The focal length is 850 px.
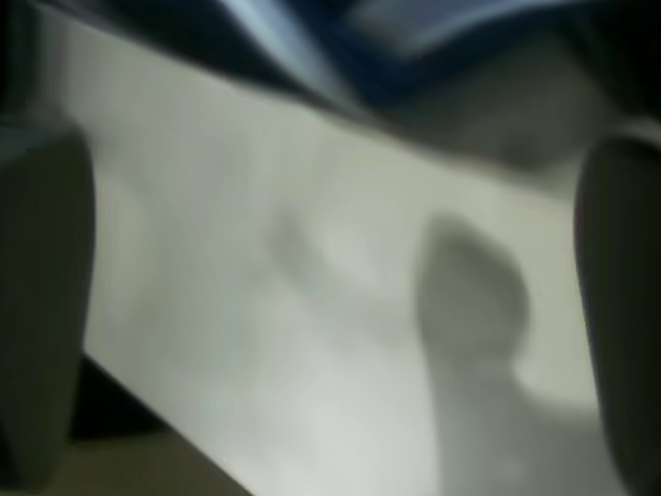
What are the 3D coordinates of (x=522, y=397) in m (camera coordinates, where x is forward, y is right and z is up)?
(0.212, 0.048, -0.038)

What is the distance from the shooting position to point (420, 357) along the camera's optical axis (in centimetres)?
23.4

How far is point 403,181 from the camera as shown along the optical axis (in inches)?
9.07

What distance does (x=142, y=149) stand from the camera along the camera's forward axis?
318 millimetres

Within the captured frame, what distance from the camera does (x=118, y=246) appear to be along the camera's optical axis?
1.110ft

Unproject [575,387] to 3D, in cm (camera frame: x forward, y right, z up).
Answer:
(20.1, 5.8, -3.3)

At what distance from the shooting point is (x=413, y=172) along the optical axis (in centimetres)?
22.7

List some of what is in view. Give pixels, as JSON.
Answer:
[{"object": "white table", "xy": [291, 351]}]

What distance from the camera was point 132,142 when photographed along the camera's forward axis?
12.69 inches

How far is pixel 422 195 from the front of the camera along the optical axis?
227 mm

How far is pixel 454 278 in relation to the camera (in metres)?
0.223
